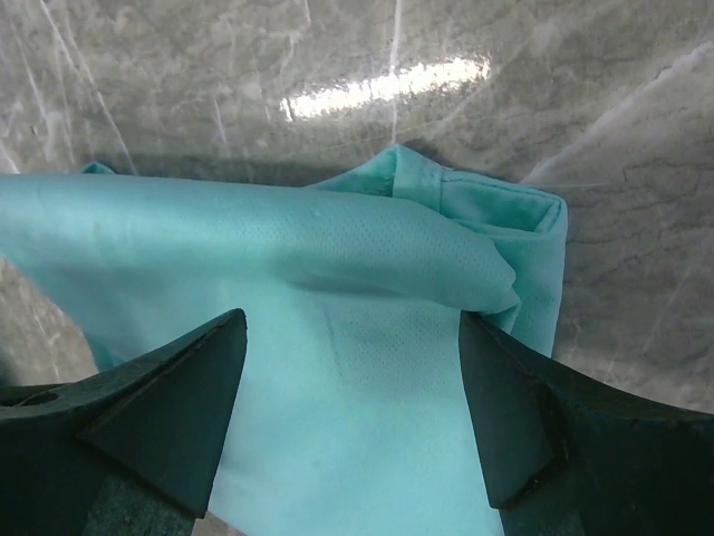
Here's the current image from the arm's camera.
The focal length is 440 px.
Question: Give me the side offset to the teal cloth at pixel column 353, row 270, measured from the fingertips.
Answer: right: 2 mm

